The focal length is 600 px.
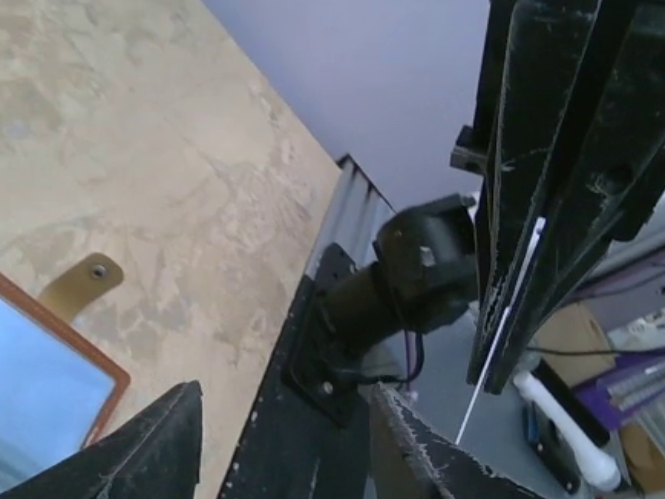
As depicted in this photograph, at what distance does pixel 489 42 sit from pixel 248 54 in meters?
0.569

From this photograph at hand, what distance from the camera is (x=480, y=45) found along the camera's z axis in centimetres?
67.0

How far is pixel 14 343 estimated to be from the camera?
263mm

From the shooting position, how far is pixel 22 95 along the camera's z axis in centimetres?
38.0

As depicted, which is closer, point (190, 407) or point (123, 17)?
point (190, 407)

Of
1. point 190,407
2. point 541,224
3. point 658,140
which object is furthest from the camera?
point 541,224

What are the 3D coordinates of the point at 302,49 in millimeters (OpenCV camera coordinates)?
(-35, -227, 701)

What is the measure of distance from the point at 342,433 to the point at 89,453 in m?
0.377

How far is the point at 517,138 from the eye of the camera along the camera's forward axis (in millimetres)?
183

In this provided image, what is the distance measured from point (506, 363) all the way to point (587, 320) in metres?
0.757

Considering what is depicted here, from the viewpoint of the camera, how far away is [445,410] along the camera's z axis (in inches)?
24.20

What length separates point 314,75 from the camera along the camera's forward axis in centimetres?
71.5

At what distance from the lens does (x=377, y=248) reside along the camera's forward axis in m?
0.473

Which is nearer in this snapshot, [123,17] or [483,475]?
[483,475]

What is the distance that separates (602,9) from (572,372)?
797 mm

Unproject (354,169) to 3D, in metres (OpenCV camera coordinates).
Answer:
(0.028, -0.100, 0.769)

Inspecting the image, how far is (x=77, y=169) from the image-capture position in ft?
1.266

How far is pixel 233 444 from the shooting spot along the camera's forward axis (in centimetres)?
36.8

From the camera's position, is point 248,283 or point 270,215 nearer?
point 248,283

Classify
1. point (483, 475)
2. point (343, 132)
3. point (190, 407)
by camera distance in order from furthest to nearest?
point (343, 132), point (190, 407), point (483, 475)

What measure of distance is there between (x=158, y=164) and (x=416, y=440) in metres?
0.396

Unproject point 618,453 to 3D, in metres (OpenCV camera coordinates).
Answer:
(0.461, 0.330, 0.945)

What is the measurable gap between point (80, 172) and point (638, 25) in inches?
13.04
